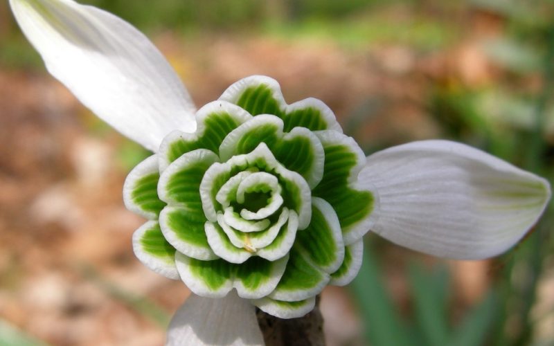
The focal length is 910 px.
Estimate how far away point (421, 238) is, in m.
0.069
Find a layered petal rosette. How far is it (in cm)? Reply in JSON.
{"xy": [255, 201], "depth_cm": 6.6}
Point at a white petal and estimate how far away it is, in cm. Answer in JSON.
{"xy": [452, 198], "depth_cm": 6.9}
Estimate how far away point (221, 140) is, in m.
0.066
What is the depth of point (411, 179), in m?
0.069
